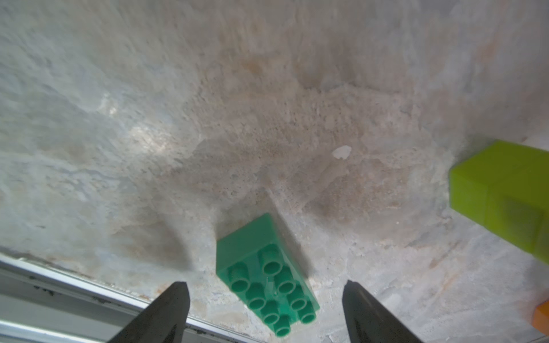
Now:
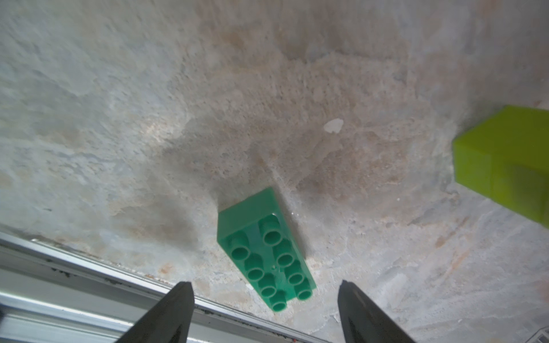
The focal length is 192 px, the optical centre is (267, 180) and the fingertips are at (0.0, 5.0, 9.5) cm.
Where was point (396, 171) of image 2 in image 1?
[397, 197]
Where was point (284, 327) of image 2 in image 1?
out of view
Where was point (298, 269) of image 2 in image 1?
[300, 294]
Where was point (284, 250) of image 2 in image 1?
[285, 278]
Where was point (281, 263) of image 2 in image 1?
[282, 291]
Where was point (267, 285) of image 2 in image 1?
[269, 312]
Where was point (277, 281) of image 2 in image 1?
[280, 306]
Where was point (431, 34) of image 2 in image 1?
[436, 73]
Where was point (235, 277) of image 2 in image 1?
[234, 297]
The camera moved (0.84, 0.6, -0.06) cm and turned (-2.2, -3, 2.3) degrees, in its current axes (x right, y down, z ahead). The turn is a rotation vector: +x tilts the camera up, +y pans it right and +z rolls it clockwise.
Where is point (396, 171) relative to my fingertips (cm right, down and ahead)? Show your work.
Same point in image 1: (397, 197)
Lens distortion: small
Without the rotation = (397, 197) rotated by (2.2, 3, -2.3) degrees = (412, 184)
Parallax in x = 412 - 396 = 16 px
Pixels from centre = 412 - 267 = 145 px
Depth = (focal length × move right - pixels from centre × move ahead) / parallax = (192 × 0.84 - 145 × (-0.06)) / 16 = (161.28 - (-8.7)) / 16 = 169.98 / 16 = 10.6 cm
Right of the camera = (x - centre x) × depth / focal length = (396 - 267) × 10.6 / 192 = 7.1 cm
Down from the camera = (y - centre y) × depth / focal length = (171 - 180) × 10.6 / 192 = -0.5 cm
Offset = (right, down, depth) - fingertips = (7.1, -0.5, 10.6) - (0.0, 5.0, 9.5) = (7.1, -5.5, 1.1) cm
Between the fingers? no
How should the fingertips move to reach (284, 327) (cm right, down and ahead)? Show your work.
Same point in image 1: out of view, so can't triangulate
Depth ≈ 16.0 cm
Right of the camera ≈ 1.5 cm
Down from the camera ≈ 11.5 cm
Offset = (right, down, depth) - fingertips = (1.5, 11.5, 16.0) - (0.0, 5.0, 9.5) = (1.5, 6.5, 6.5) cm
Between the fingers? no
